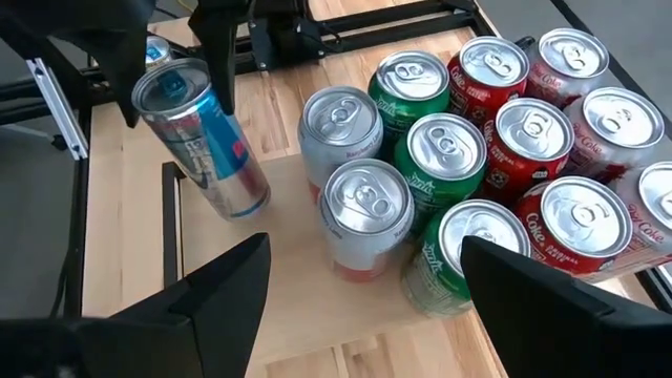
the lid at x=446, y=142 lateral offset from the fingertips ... Right 2.4 in.
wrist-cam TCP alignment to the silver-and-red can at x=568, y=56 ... Right 6.6 in / up 2.4 in.
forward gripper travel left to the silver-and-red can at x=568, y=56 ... 7.5 in.
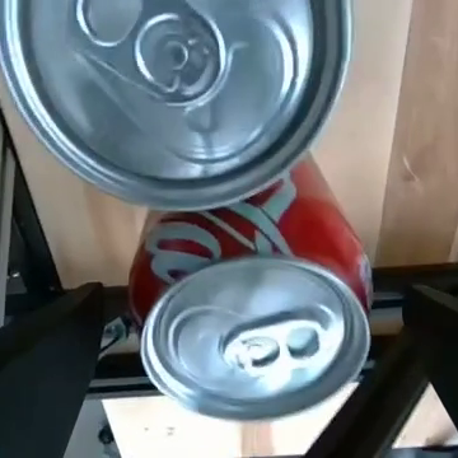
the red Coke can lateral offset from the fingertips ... Left 0.2 in.
